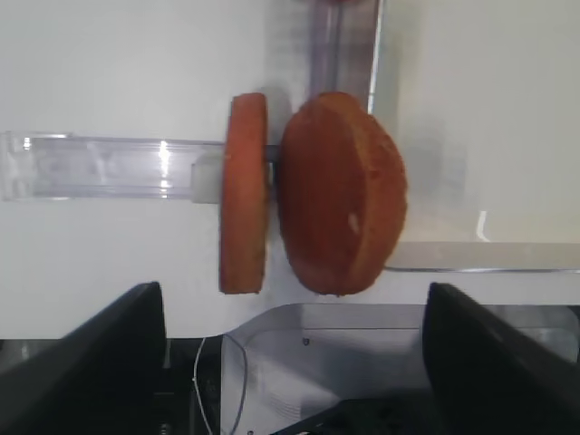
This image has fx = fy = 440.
Order the surface at 128,108 and the surface at 255,297 by distance to the camera: which is closest?
surface at 128,108
Could you estimate how far the surface at 418,144 is from the camera (inches)?
10.6
How far from the surface at 227,178 is the surface at 452,159 (inches)?
6.4
Give the depth of the surface at 470,310 relative to the camera. Give it in inches.
3.9
